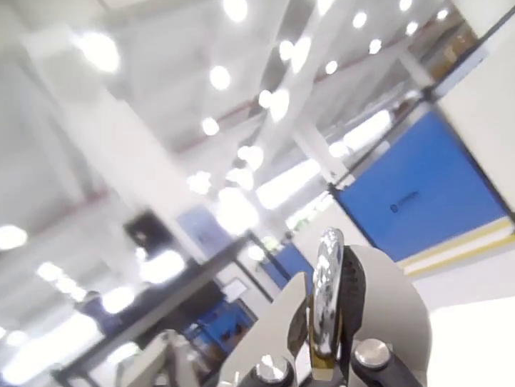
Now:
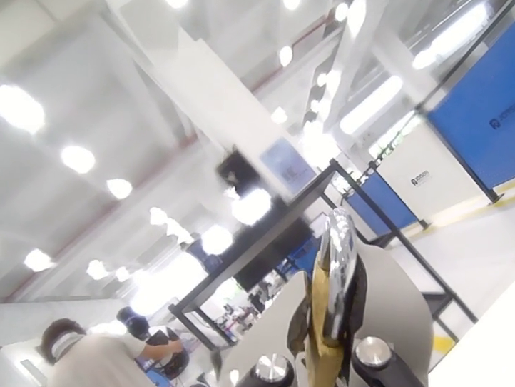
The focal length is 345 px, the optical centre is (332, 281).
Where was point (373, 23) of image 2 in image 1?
[294, 112]
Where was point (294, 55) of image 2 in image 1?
[219, 129]
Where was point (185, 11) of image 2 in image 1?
[112, 75]
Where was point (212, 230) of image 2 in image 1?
[113, 290]
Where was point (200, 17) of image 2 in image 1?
[127, 81]
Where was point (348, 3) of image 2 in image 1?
[271, 91]
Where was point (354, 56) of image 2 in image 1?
[276, 138]
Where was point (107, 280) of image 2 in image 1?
out of view
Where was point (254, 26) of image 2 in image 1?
[180, 98]
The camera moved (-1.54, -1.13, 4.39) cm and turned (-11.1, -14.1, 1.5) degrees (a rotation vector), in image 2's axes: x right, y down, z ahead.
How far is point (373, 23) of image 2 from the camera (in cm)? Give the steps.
Same point in image 1: (294, 112)
Lens distortion: too large to triangulate
Depth ~ 428.6 cm
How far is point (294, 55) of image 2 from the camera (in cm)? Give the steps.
Same point in image 1: (219, 129)
Lens distortion: too large to triangulate
Depth ~ 454.0 cm
